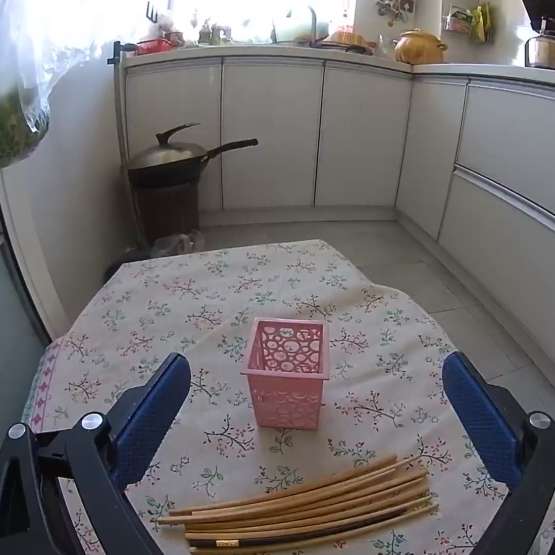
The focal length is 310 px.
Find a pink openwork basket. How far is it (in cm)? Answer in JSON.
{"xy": [288, 355], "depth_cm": 33.2}
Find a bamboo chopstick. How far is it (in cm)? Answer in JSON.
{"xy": [384, 460], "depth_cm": 27.6}
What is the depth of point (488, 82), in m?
0.741
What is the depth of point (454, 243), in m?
1.059
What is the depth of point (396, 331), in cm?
46.1
